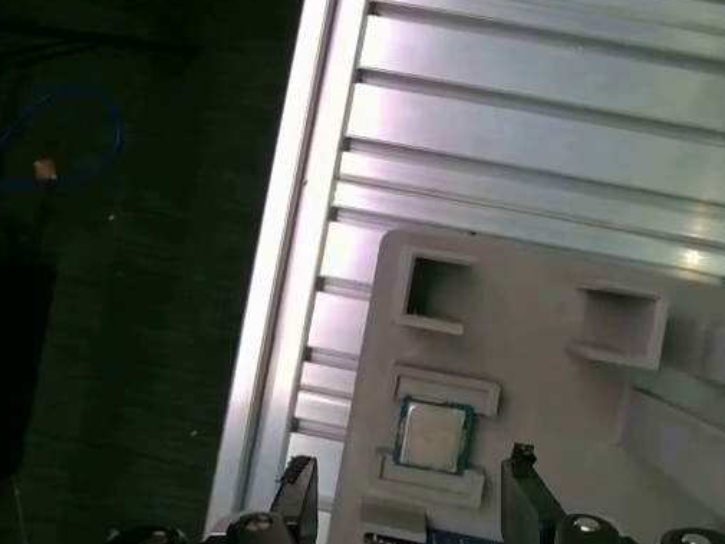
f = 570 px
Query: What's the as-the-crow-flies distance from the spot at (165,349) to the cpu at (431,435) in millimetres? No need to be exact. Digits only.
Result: 1006
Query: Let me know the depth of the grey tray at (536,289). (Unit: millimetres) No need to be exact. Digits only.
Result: 307
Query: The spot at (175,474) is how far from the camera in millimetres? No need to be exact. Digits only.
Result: 1193
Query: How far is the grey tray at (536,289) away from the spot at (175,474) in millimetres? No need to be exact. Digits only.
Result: 1086
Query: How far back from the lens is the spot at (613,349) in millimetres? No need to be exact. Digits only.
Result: 290
